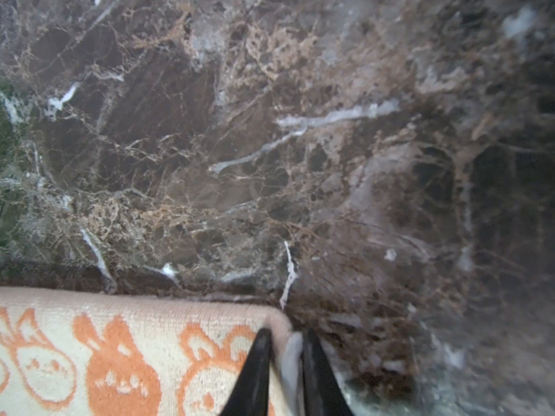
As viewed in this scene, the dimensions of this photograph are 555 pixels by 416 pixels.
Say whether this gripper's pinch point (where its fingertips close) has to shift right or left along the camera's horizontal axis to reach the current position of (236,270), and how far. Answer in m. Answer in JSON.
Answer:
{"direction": "left", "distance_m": 0.020}

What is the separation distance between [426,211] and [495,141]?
3.0 cm

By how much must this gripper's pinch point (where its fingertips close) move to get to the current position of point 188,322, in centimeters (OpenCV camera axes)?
(-4.2, -0.1, 1.4)

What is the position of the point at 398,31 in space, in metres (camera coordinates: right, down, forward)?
(0.044, -0.060, 0.083)

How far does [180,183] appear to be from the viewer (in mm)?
116

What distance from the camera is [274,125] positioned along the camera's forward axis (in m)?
0.10

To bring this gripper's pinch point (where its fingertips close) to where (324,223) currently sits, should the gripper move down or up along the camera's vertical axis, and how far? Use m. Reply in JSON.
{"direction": "up", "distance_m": 0.044}

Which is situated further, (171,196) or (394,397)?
(171,196)

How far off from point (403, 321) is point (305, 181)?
0.06 m

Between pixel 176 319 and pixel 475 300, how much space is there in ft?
0.40

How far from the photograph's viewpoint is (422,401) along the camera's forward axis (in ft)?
0.28

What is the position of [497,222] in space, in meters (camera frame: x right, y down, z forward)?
(0.074, 0.005, 0.076)

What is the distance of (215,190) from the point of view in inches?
4.34

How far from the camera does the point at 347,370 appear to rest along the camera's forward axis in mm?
93

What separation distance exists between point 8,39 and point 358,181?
0.767 ft

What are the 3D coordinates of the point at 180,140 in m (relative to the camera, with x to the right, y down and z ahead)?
(-0.047, -0.031, 0.115)

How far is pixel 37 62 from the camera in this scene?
5.81 inches

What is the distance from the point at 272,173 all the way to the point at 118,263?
10.0 centimetres

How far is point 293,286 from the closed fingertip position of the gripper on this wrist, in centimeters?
2.0

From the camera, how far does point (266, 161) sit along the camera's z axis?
10.1cm

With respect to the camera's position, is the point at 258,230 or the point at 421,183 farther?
the point at 258,230

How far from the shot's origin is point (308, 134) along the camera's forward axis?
3.75 inches

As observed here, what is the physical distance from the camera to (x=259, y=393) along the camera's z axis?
6.4cm

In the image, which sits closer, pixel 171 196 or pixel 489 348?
pixel 489 348

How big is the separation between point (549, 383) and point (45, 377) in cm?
23.9
